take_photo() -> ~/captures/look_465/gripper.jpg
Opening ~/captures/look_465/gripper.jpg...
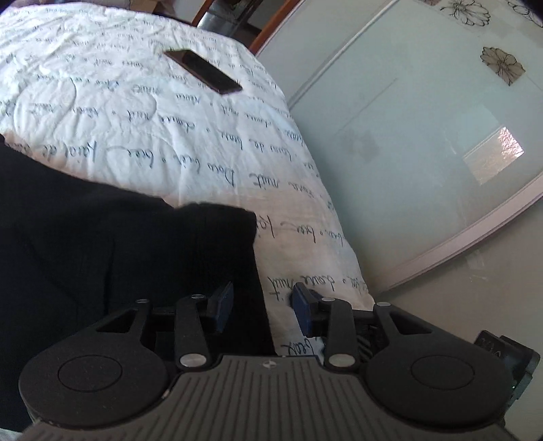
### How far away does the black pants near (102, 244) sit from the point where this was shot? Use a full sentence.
From the lens, the black pants near (102, 244) are about 5.6 inches away.

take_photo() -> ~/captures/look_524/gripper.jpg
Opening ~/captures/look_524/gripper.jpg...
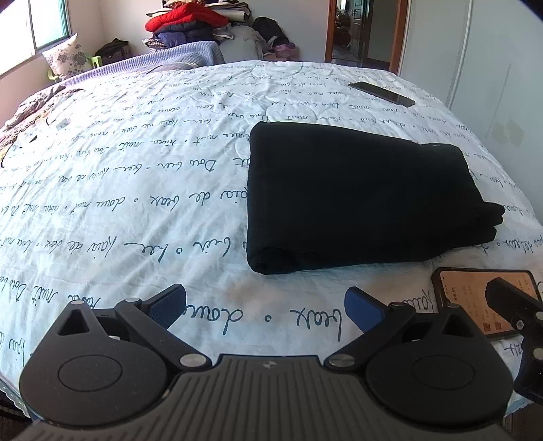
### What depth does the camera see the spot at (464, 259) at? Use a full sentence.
Judging by eye, the spot at (464, 259) is 7.6 inches from the camera.

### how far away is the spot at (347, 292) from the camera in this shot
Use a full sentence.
The spot at (347, 292) has a depth from the camera of 5.3 inches.

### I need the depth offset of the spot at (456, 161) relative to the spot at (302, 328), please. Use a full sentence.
Relative to the spot at (302, 328), the spot at (456, 161) is further back by 3.8 inches.

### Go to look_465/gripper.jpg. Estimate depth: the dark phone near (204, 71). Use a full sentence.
From the lens, the dark phone near (204, 71) is about 14.9 inches away.

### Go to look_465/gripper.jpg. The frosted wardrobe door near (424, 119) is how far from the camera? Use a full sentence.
Measured from the camera, the frosted wardrobe door near (424, 119) is 19.0 inches away.

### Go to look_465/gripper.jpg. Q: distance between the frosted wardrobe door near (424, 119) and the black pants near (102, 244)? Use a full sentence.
A string stretched from the frosted wardrobe door near (424, 119) to the black pants near (102, 244) would measure 25.8 inches.

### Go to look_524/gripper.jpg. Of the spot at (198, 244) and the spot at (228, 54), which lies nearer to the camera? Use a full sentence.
Between the spot at (198, 244) and the spot at (228, 54), the one more in the foreground is the spot at (198, 244).

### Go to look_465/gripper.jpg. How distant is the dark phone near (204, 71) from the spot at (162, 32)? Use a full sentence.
The spot at (162, 32) and the dark phone near (204, 71) are 7.3 inches apart.

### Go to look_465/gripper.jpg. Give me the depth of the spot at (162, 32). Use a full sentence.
From where the picture was taken, the spot at (162, 32) is about 15.3 inches away.

